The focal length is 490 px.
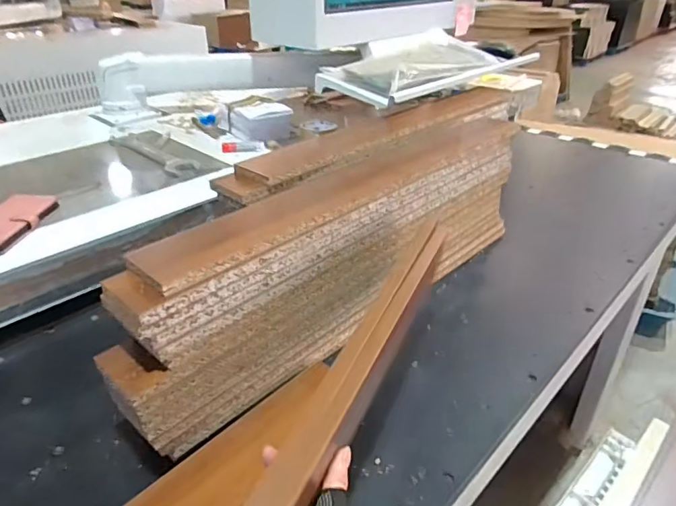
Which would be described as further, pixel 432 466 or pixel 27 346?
pixel 27 346

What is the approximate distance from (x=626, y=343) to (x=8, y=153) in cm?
165.6

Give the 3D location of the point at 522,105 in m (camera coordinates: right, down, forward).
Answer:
(0.620, -0.498, 1.652)

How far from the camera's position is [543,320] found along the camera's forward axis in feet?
2.51

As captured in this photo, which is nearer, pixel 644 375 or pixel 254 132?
pixel 254 132

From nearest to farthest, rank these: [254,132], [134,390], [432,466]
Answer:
[134,390] → [432,466] → [254,132]

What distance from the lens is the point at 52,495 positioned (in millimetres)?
507

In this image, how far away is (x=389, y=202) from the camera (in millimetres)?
687

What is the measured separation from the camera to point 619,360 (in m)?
1.45

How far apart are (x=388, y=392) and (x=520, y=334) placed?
0.24 meters

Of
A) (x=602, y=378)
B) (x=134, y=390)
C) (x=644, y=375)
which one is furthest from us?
(x=644, y=375)

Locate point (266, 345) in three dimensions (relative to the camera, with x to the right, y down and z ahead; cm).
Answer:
(-8.3, 10.9, 57.5)

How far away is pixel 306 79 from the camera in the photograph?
4.448 feet

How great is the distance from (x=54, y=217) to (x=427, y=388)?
638 millimetres

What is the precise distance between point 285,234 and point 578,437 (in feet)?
4.70

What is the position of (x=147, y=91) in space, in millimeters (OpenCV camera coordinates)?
(-489, -417, 1261)

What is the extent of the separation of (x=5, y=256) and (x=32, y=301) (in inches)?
2.98

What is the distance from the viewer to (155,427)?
1.605ft

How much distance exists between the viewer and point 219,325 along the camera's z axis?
52.1 cm

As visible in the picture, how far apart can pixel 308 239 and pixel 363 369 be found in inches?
8.17

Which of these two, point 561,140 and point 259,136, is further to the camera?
point 561,140

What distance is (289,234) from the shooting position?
0.57 m

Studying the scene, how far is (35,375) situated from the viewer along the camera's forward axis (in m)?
0.65
